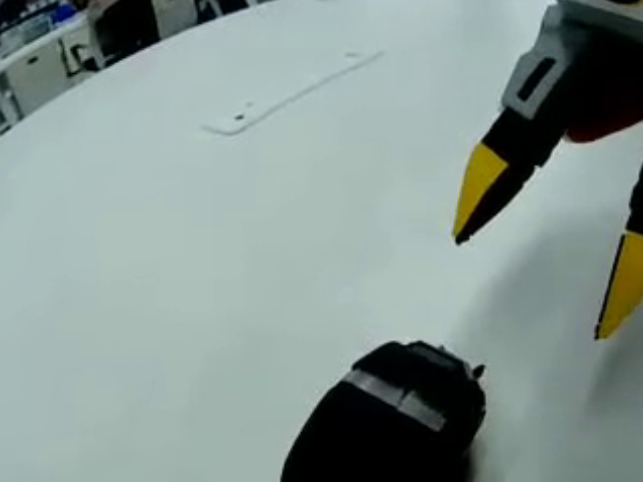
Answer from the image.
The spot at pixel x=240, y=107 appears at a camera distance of 49 centimeters.
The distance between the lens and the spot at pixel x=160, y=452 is 19 centimeters.
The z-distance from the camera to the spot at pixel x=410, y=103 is 45 centimeters.
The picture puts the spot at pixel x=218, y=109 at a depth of 49 centimeters.
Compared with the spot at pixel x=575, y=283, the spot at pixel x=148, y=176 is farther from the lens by 16 centimeters.
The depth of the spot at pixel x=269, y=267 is 28 centimeters.
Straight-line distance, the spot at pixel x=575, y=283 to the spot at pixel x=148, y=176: 38 centimeters.
